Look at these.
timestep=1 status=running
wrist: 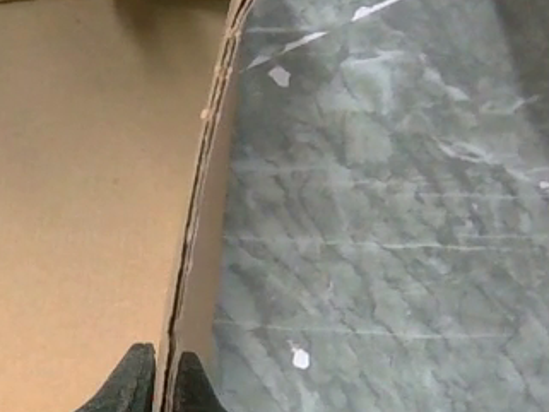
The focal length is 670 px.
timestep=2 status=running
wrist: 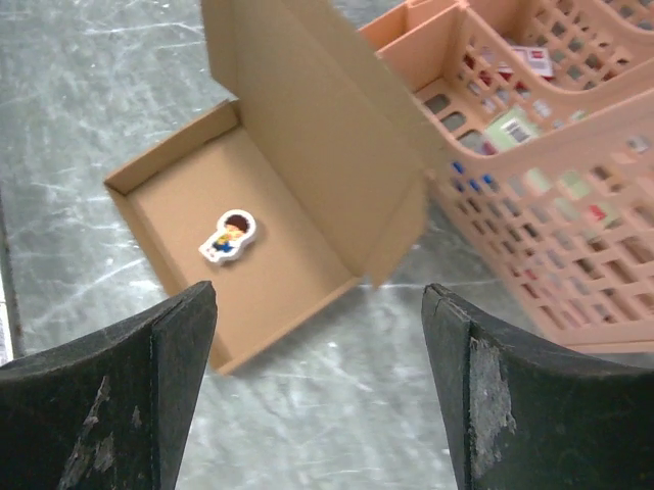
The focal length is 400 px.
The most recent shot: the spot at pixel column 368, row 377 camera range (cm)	32
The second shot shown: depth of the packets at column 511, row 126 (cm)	30
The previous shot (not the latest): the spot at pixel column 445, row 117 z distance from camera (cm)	26
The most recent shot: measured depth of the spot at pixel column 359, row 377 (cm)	32
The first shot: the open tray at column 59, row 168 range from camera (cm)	27
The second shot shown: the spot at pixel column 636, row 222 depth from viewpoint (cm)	17
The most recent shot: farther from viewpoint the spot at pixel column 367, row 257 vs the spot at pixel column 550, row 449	spot at pixel column 367, row 257
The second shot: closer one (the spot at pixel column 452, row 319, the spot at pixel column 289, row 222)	spot at pixel column 452, row 319
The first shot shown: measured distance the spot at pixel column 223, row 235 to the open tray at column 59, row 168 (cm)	7
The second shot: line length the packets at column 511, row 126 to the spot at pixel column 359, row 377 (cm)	23
